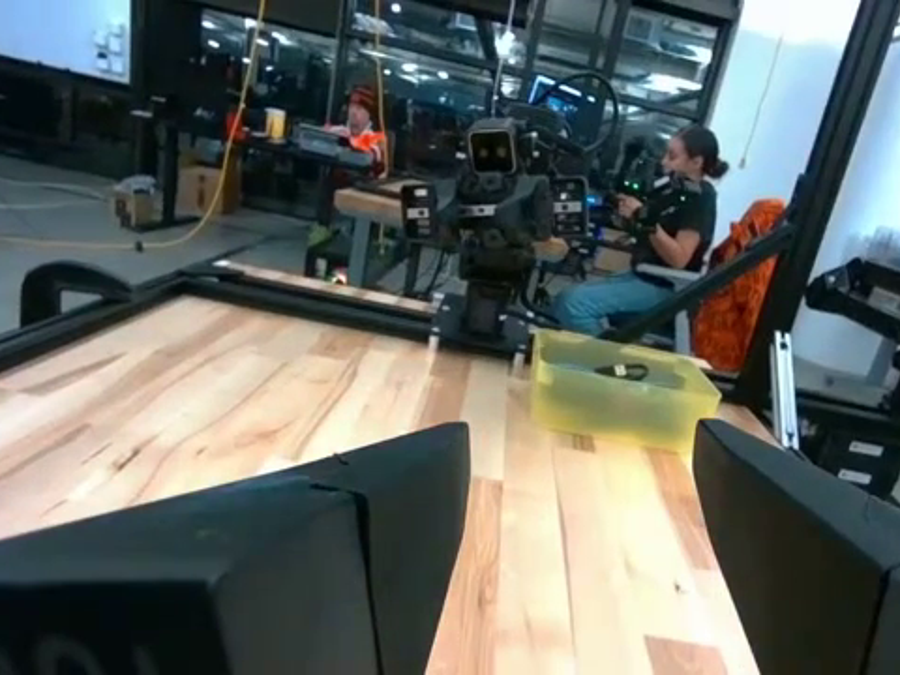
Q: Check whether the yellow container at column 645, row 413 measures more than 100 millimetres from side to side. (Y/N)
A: Y
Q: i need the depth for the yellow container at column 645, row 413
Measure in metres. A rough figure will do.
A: About 0.60 metres from the camera.
